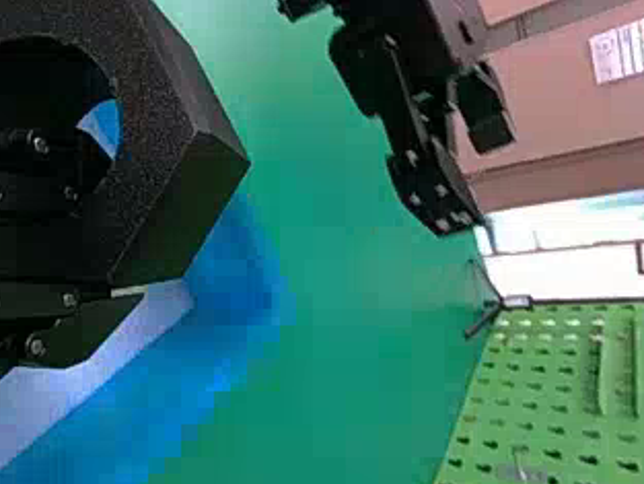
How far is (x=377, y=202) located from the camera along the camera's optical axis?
68.3cm

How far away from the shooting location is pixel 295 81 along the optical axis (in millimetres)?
554

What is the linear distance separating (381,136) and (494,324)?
0.570 meters

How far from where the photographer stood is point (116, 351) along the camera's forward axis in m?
0.331

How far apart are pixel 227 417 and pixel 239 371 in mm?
145

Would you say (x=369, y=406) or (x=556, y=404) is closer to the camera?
(x=369, y=406)

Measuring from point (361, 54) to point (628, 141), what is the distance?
2240mm

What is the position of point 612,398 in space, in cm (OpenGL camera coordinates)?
(49.2, -26.6, -74.3)

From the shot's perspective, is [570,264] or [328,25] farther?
[570,264]

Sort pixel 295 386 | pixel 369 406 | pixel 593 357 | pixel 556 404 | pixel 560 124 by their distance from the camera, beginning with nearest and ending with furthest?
pixel 295 386 → pixel 369 406 → pixel 556 404 → pixel 593 357 → pixel 560 124

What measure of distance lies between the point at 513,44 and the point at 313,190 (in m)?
1.855

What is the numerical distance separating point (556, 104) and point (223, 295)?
2.099 meters

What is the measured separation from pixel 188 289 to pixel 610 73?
2.108m

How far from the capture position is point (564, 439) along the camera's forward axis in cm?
70.5

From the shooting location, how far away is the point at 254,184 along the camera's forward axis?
479mm

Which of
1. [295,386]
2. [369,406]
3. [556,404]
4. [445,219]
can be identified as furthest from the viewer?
[556,404]

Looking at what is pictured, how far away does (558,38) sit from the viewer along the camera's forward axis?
1.884 meters

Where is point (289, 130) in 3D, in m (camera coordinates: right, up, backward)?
(-0.039, 0.133, -0.535)

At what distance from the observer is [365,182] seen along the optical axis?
0.660 m

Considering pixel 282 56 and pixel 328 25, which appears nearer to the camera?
pixel 282 56

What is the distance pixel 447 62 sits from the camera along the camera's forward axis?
0.188 meters

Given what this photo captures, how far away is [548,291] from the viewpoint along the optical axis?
1.253m

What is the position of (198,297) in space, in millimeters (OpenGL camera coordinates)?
(-107, -48, -386)
